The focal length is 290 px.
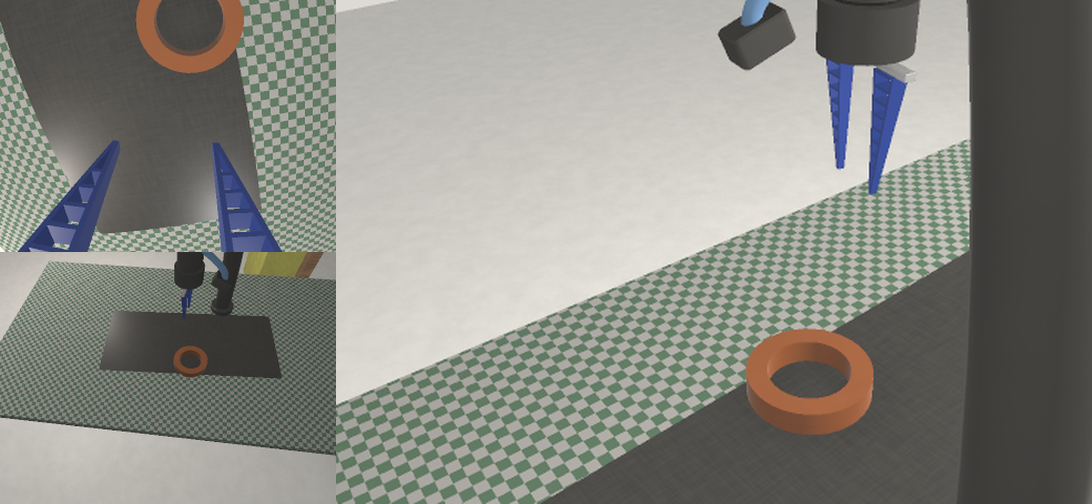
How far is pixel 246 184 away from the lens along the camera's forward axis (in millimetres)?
413

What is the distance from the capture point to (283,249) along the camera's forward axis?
491mm

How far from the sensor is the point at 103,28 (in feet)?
1.036

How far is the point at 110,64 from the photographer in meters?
0.336

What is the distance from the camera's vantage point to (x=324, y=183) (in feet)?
1.344

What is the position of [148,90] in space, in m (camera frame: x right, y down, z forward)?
(-0.025, -0.044, 0.350)

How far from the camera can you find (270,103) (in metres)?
0.349

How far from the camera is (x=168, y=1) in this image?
297 mm

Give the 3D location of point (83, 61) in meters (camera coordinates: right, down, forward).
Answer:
(-0.105, -0.078, 0.337)

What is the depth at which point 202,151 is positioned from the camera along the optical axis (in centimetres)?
38.8

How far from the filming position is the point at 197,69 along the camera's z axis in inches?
12.14
